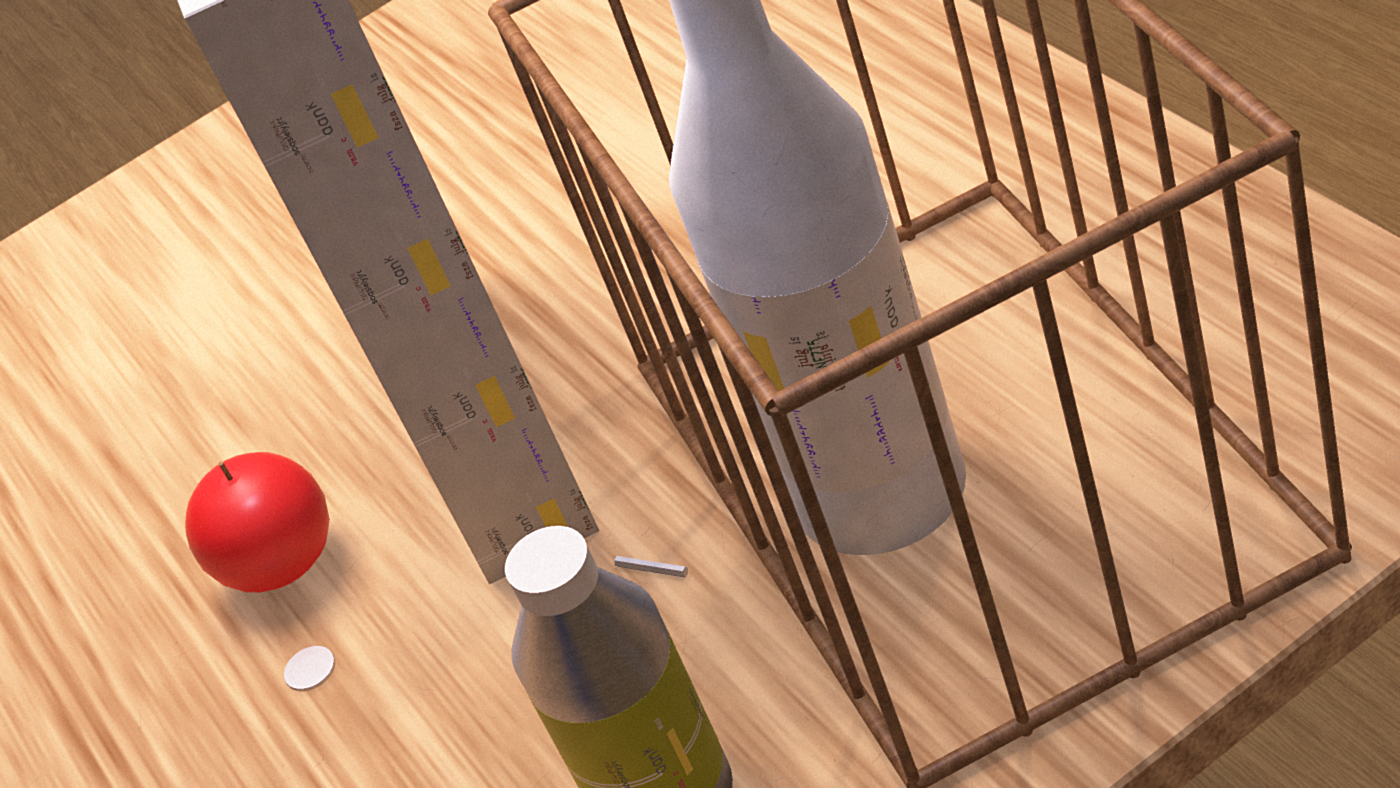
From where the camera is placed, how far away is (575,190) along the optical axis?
3.183 feet

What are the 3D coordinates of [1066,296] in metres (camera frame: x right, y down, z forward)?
(0.165, -0.044, 1.004)

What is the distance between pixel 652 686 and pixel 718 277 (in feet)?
0.51

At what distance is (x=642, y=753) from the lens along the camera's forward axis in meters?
0.81

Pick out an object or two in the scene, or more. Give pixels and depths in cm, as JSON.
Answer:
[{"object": "bottle", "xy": [606, 672], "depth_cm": 78.4}]

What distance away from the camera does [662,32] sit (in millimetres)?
1244

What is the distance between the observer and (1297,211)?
73.6 cm

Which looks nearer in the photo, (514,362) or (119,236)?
(514,362)

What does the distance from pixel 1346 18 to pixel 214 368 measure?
138.3 centimetres

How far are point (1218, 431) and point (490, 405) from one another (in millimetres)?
299

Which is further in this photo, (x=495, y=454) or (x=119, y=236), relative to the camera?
(x=119, y=236)

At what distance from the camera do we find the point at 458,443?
925 millimetres

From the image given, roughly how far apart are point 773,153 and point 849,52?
402mm

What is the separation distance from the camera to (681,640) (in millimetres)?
925

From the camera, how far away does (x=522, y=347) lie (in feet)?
3.56

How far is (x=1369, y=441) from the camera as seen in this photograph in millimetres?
896

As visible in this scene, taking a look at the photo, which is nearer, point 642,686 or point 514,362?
point 642,686

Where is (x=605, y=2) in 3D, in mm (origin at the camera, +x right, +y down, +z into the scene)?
(-54, -225, 1282)
